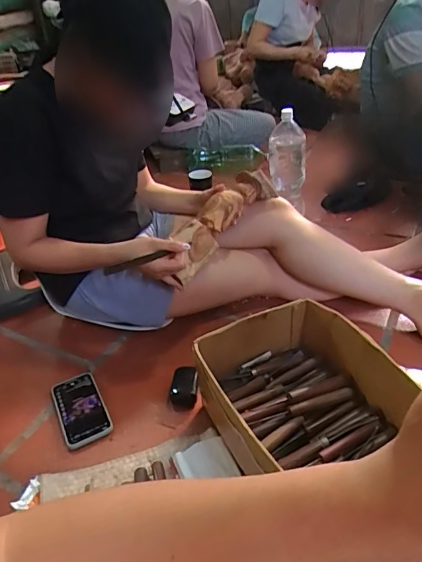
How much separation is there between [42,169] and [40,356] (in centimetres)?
39.5

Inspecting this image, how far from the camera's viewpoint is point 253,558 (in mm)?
182

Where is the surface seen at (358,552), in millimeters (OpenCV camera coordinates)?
(57, 104, 168)

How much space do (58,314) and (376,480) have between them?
899mm

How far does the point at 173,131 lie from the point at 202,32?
0.35 m

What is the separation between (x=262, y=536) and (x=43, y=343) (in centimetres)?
84.7

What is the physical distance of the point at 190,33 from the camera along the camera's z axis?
59.43 inches

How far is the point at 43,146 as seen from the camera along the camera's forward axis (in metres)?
0.89

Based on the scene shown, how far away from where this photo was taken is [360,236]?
125.1cm

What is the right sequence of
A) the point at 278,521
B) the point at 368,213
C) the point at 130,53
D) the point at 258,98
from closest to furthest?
1. the point at 278,521
2. the point at 130,53
3. the point at 368,213
4. the point at 258,98

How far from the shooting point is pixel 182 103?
0.80 metres

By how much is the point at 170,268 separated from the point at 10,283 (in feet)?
1.66

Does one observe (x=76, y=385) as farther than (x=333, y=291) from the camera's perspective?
No

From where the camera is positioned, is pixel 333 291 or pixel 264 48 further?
pixel 264 48

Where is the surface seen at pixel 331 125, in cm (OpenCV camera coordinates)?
(50.0, -64.5, 180.7)

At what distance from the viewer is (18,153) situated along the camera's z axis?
2.857 feet

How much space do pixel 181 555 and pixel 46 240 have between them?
2.329 feet

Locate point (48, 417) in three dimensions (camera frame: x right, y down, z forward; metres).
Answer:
(-0.282, 0.237, 0.757)

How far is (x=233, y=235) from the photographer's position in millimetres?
936

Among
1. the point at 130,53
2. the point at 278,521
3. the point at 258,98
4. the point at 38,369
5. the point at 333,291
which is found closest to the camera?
the point at 278,521

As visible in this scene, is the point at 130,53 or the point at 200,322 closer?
the point at 130,53

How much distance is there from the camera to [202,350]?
0.68m

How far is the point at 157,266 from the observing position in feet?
2.46
